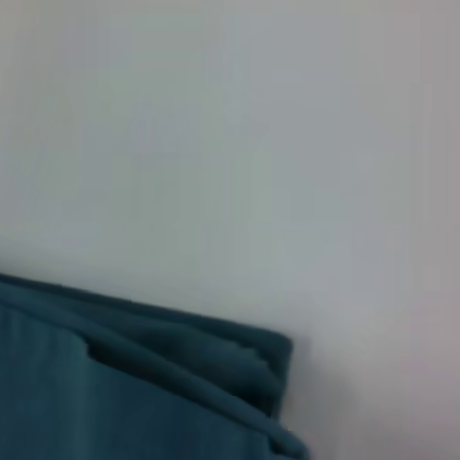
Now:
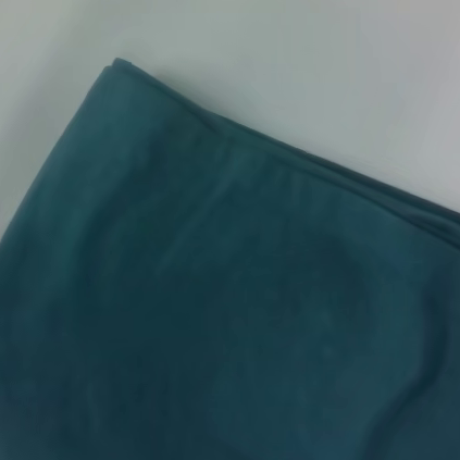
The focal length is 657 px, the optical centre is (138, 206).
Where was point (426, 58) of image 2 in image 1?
[135, 165]
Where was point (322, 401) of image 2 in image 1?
out of view
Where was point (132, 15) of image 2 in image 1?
out of view
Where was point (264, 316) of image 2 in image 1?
out of view
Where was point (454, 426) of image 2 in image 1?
out of view
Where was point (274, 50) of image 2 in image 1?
out of view
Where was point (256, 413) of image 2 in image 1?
out of view
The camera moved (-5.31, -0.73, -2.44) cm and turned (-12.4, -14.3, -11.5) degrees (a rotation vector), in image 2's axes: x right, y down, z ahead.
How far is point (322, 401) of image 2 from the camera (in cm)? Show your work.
In image 1: out of view, so can't triangulate
Depth by eye ≈ 29.4 cm
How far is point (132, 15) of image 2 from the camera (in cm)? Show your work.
In image 1: out of view, so can't triangulate
Depth by eye ≈ 41.7 cm
